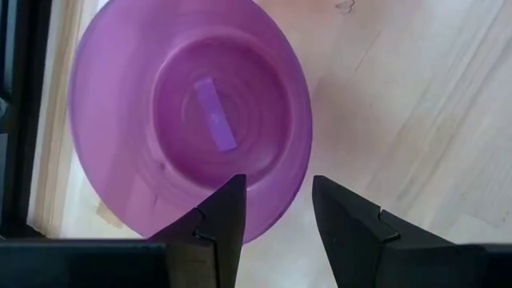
**Question:** how far left-right is the purple bowl at 188,120 relative to the hand
**Answer:** 5.2 cm left

**Question:** Self-check: in my camera frame, up or down to aim at the purple bowl at 188,120?
**Answer:** up

**Question:** How far must the jaws travel forward to reach the level of the purple bowl at 188,120?
**Answer:** 5.6 cm

